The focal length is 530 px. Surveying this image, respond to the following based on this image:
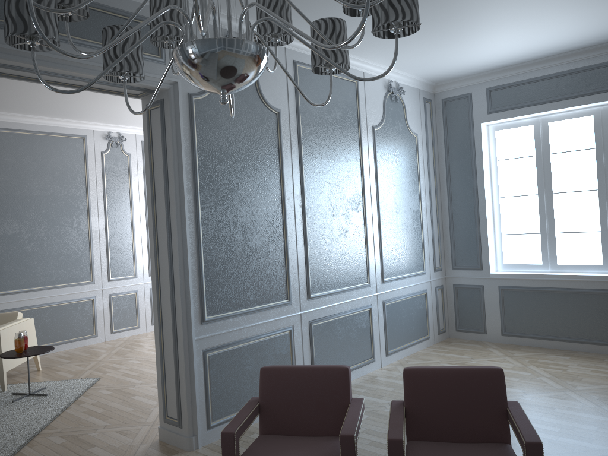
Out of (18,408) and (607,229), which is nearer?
(18,408)

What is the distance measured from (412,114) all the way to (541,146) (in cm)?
129

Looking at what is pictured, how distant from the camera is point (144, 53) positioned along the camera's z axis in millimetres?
3054

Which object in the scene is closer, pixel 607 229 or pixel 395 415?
pixel 395 415

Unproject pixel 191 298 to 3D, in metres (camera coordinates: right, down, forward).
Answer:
(-0.68, 0.49, 3.20)

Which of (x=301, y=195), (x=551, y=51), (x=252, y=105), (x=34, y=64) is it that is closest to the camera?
(x=34, y=64)

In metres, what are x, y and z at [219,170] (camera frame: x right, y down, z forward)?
(-0.55, -0.32, 3.44)

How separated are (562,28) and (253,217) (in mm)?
2860

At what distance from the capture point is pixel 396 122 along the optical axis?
5.13m

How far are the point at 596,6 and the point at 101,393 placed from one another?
4.86m

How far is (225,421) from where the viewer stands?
3372 millimetres

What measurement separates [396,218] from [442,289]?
1136 mm

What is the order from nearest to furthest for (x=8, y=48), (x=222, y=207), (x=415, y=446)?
(x=415, y=446)
(x=8, y=48)
(x=222, y=207)

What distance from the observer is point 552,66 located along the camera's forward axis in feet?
16.2

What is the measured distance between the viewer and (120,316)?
22.2 feet

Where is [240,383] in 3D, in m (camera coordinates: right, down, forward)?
(-0.42, 1.09, 3.48)

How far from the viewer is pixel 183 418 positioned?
3198mm

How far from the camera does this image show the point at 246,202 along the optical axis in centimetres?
360

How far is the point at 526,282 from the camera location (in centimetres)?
515

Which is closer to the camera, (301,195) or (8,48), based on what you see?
(8,48)

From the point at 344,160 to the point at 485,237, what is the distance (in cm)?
193

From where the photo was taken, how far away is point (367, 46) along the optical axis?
4.30m

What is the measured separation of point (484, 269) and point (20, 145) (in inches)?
208
